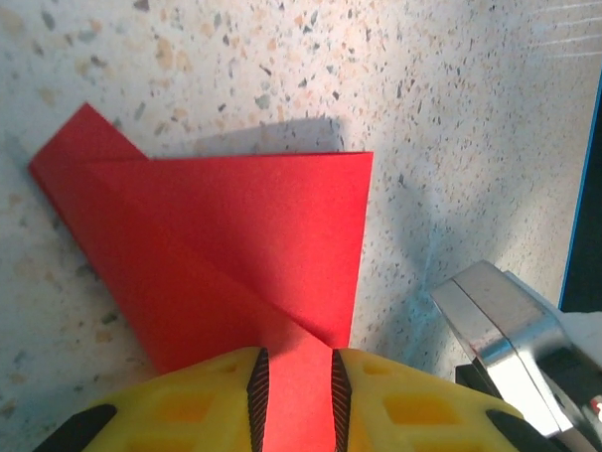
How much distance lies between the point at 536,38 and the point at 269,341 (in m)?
0.24

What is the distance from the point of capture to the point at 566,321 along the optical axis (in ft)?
0.33

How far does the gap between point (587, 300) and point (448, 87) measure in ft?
1.75

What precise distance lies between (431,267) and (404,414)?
11.9 cm

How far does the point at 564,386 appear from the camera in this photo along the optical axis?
0.309 feet

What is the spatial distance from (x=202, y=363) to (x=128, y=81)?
57mm

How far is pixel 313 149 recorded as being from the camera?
108mm

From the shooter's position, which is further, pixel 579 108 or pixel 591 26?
pixel 579 108

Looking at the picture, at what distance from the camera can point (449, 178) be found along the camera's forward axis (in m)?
0.18

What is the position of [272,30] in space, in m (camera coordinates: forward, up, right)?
(0.090, 0.046, -0.007)

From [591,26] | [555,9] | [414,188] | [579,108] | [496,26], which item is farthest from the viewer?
[579,108]

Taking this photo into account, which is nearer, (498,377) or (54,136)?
(54,136)

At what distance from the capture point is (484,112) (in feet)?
0.63

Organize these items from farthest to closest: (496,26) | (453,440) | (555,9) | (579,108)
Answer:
(579,108) → (555,9) → (496,26) → (453,440)

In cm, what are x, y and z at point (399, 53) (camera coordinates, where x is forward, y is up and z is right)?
(13.0, 5.8, 3.3)

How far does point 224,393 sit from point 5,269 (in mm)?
42

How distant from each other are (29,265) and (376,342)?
127 millimetres

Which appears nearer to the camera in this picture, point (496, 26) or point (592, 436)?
point (592, 436)

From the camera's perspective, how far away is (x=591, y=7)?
312 mm

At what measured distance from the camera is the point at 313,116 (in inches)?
4.17

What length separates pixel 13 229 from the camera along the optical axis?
0.200 ft

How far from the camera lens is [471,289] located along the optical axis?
12.6 centimetres

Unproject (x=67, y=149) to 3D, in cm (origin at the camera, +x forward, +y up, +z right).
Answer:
(6.3, 1.3, -3.9)
